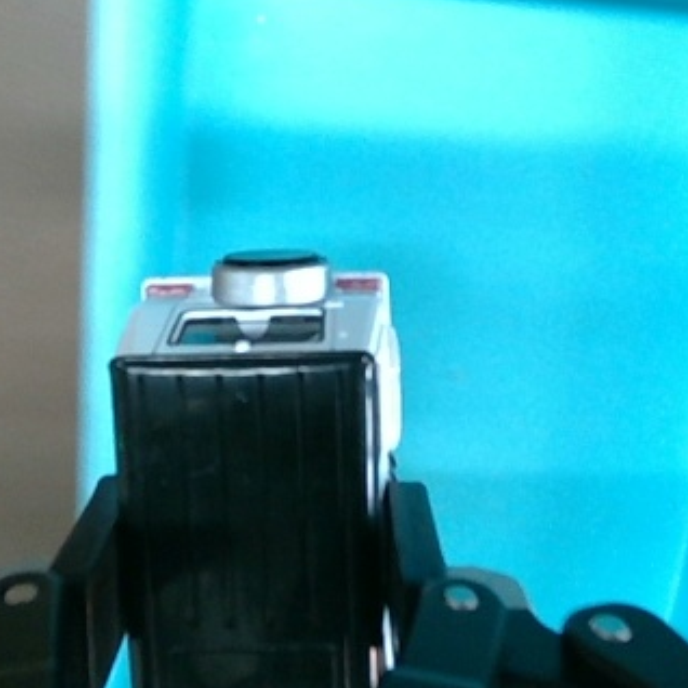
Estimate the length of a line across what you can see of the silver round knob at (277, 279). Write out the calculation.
Physical span ≈ 2.2 cm
Edges: (213, 279), (327, 279)
Span in pixels = 327 − 213 = 114 px
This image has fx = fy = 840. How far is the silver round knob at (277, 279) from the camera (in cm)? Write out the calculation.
Distance from the camera = focal length × physical span ÷ span in pixels = 840 × 2.2 ÷ 114 = 16.2 cm
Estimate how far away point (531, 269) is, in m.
0.32
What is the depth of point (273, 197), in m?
0.31
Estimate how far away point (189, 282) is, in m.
0.17
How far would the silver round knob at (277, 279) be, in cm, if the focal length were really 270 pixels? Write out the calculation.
Distance from the camera = focal length × physical span ÷ span in pixels = 270 × 2.2 ÷ 114 = 5.2 cm
